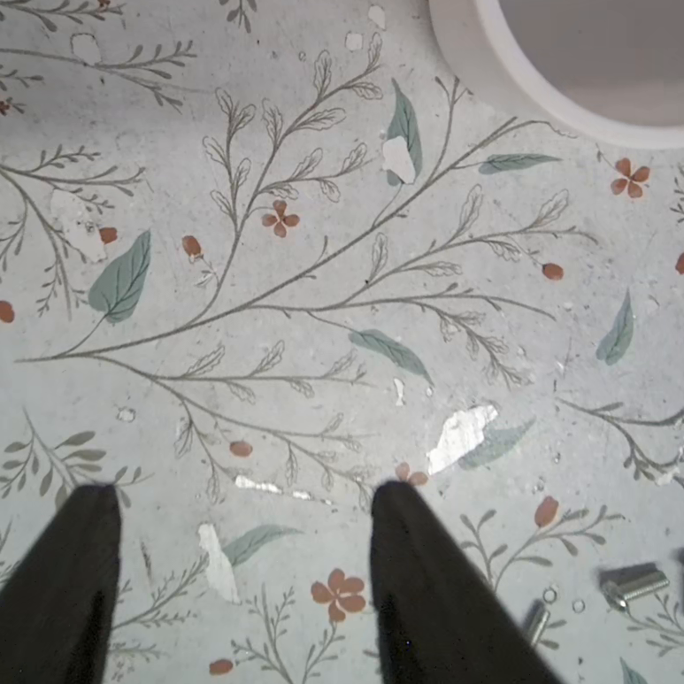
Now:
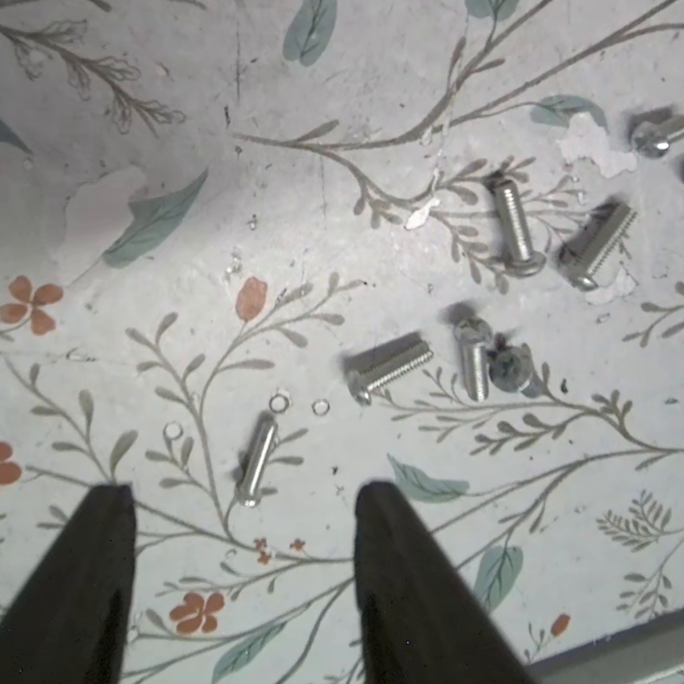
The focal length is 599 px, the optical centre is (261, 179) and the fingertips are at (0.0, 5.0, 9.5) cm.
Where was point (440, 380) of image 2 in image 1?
[666, 605]
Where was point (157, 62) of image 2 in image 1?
[520, 345]
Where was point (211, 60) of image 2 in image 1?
[551, 350]
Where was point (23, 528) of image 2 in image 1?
[352, 651]
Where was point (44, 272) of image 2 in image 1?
[419, 462]
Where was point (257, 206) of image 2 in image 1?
[562, 448]
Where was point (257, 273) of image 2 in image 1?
[553, 494]
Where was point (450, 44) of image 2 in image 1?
out of view
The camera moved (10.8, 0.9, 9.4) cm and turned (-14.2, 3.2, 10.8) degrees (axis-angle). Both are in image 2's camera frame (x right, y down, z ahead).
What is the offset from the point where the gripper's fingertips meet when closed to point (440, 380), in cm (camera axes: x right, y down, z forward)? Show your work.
Match in image 1: (666, 605)
Lens distortion: small
Corrected for the turn = (666, 605) rotated by (14.2, -3.2, -10.8) degrees = (627, 337)
Disparity in x = 627 − 440 = 187 px
Pixels from centre = 627 − 261 = 366 px
Depth = (focal length × move right − pixels from centre × move ahead) / disparity = (599 × 10.8 − 366 × 9.4) / 187 = (6469.2 − 3440.4) / 187 = 3028.8 / 187 = 16.2 cm
Right of the camera ≈ 4.9 cm
Down from the camera ≈ 5.1 cm
From the fingertips = (right, down, depth) − fingertips = (4.9, 5.1, 16.2) − (0.0, 5.0, 9.5) = (4.9, 0.1, 6.7) cm
Would closing now pinch that exact spot? no
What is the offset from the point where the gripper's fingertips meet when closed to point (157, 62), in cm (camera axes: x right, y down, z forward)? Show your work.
Match in image 1: (520, 345)
Lens distortion: small
Corrected for the turn = (520, 345) rotated by (14.2, -3.2, -10.8) degrees = (486, 146)
Disparity in x = 486 − 157 = 329 px
Pixels from centre = 486 − 261 = 225 px
Depth = (focal length × move right − pixels from centre × move ahead) / disparity = (599 × 10.8 − 225 × 9.4) / 329 = (6469.2 − 2115) / 329 = 4354.2 / 329 = 13.2 cm
Right of the camera ≈ -2.3 cm
Down from the camera ≈ -2.4 cm
From the fingertips = (right, down, depth) − fingertips = (-2.3, -2.4, 13.2) − (0.0, 5.0, 9.5) = (-2.3, -7.4, 3.7) cm
Would closing now pinch that exact spot? no
